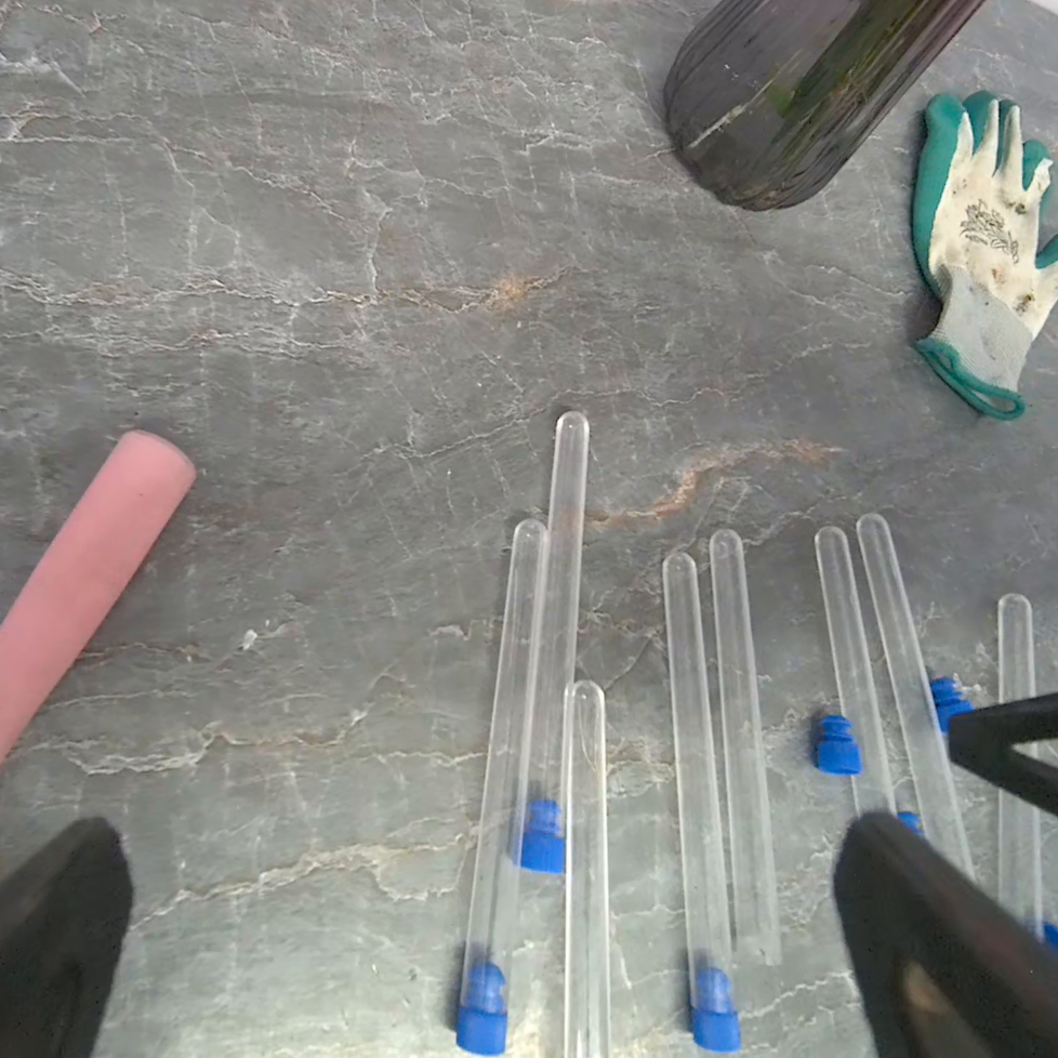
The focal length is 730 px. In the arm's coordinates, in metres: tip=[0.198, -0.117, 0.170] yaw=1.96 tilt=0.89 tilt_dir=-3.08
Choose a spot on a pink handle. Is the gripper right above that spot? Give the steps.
Pink handle: at (47, 642)
Going straight down, the gripper lands at: (281, 791)
Gap right in the picture ≈ -0.071 m
Gap up in the picture ≈ 0.038 m
Picture right, in the arm's axes = (cos(yaw), sin(yaw)) = (cos(1.96), sin(1.96)) = (-0.379, 0.925)
Picture up, in the arm's axes = (-sin(yaw), cos(yaw)) = (-0.925, -0.379)
Move = gap right × picture right + gap up × picture up = -0.071 × (-0.379, 0.925) + 0.038 × (-0.925, -0.379) = (-0.008, -0.080) m
Goal = tip + move = (0.198, -0.117) + (-0.008, -0.080) = (0.190, -0.197) m
Length of the move = √((-0.008)² + (-0.080)²) = 0.080 m
Lined up (within 0.02 m)? 0.080 ≥ 0.02, so no
